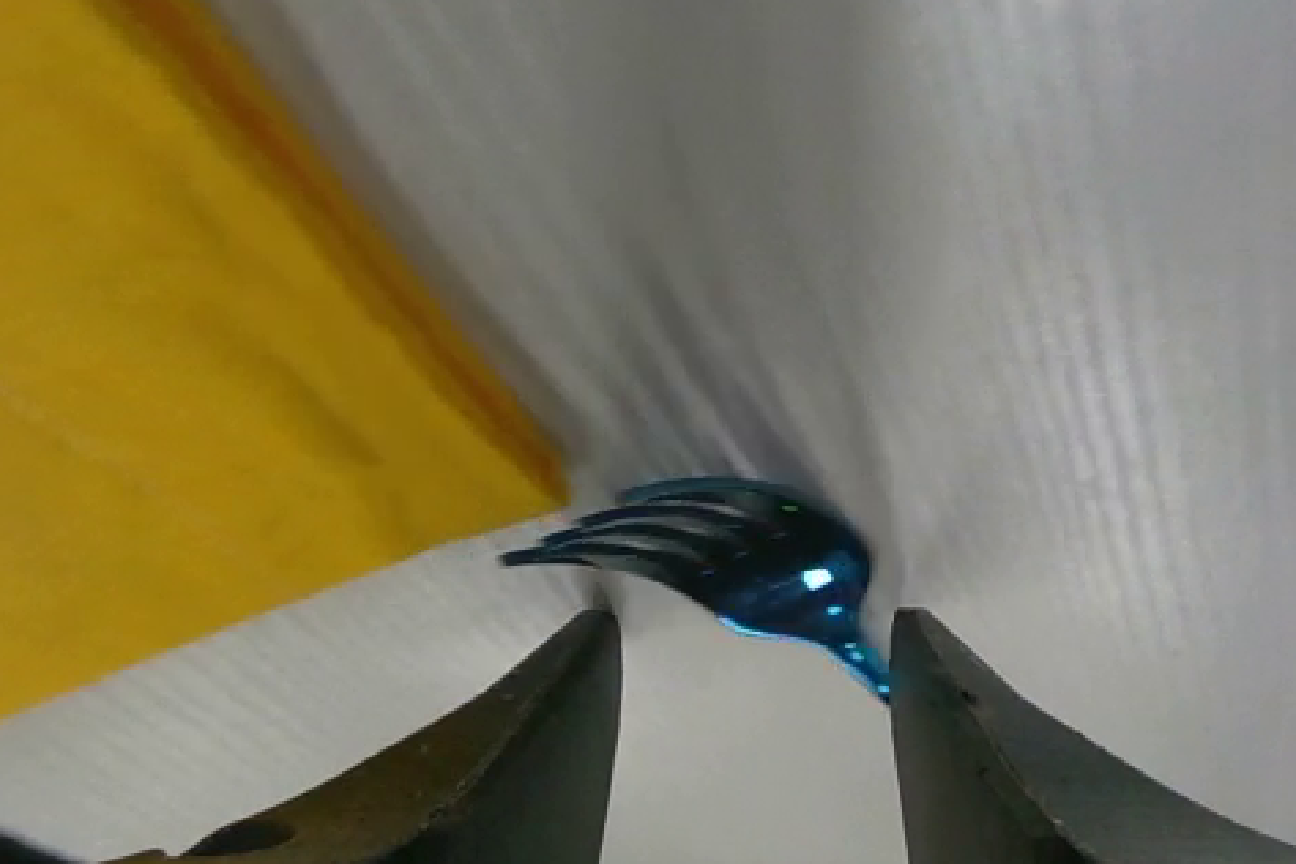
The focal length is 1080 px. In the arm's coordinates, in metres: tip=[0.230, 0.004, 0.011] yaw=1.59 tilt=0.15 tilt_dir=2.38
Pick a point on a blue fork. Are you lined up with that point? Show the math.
Blue fork: pixel (775, 578)
Going straight down, the gripper lands at: (752, 627)
Error right in the image ≈ 0.002 m
Error up in the image ≈ 0.012 m
Image right, in the arm's axes = (cos(yaw), sin(yaw)) = (cos(1.59), sin(1.59)) = (-0.019, 1.000)
Image up, in the arm's axes = (-sin(yaw), cos(yaw)) = (-1.000, -0.019)
Move = error right * image right + error up * image up = 0.002 * (-0.019, 1.000) + 0.012 * (-1.000, -0.019) = (-0.012, 0.002) m
Target = tip + move = (0.230, 0.004) + (-0.012, 0.002) = (0.218, 0.006) m
Distance to move = sqrt((-0.012)^2 + 0.002^2) = 0.012 m
Lined up (within 0.02 m)? 0.012 < 0.02, so yes
